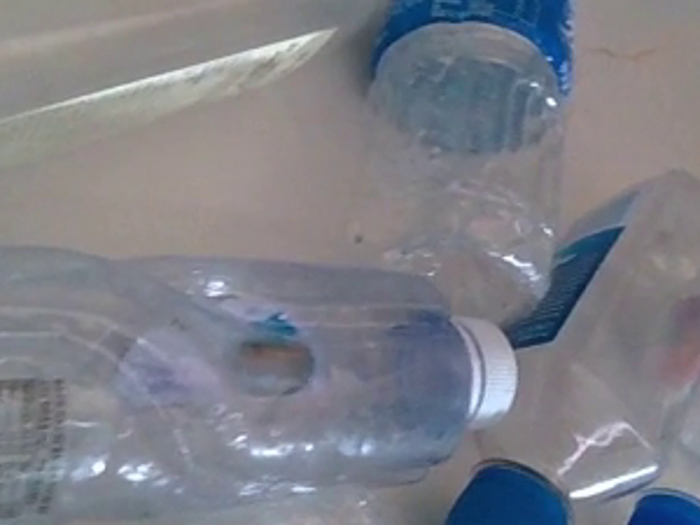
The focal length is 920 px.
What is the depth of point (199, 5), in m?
0.214
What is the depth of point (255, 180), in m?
0.267
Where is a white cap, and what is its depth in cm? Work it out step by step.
Pixel: (493, 360)
Opposite edges: (481, 321), (497, 418)
Size in the image = √((497 − 481)² + (418 − 321)²) = 98 px
True size ≈ 2.6 cm
Distance from the camera = focal length × true size / size in the image = 920 × 2.6 / 98 = 24.4 cm
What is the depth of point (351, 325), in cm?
21.4
